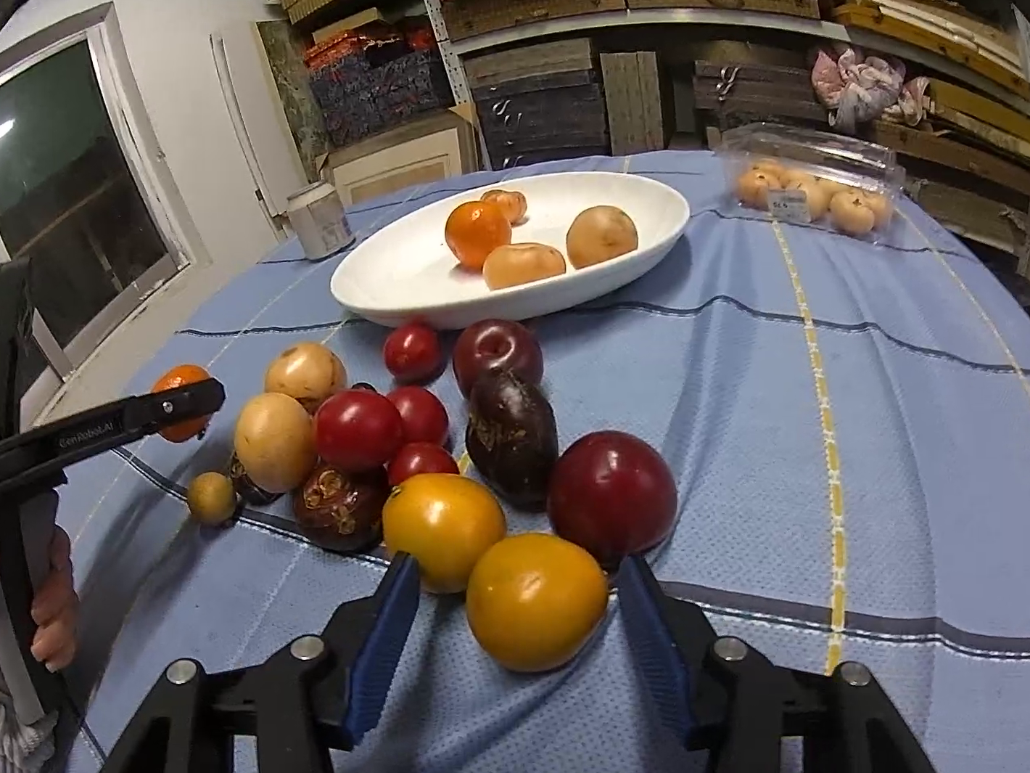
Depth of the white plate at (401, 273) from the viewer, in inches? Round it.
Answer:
13
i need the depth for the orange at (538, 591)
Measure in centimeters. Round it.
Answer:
10
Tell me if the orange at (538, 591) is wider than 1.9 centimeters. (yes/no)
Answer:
yes
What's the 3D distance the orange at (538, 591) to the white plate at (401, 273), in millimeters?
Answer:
302
